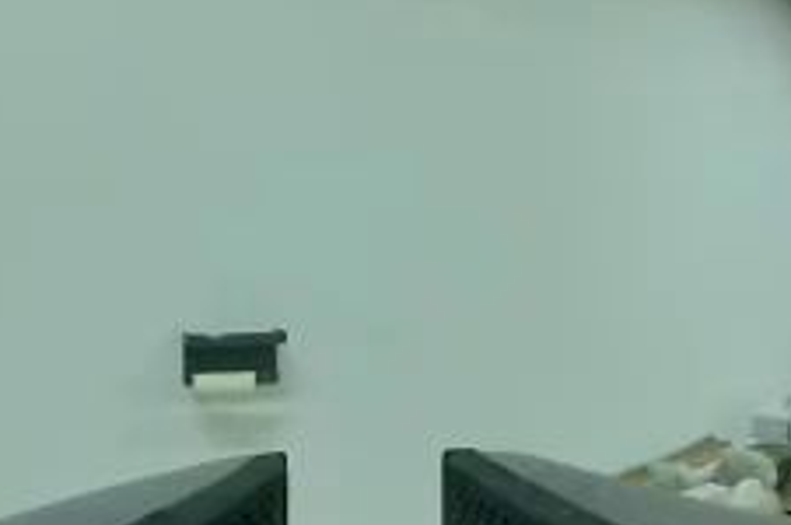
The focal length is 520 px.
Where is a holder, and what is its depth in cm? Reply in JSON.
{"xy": [236, 355], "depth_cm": 95.9}
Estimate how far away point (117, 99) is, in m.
0.977
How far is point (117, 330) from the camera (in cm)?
90.0
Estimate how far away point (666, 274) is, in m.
1.447
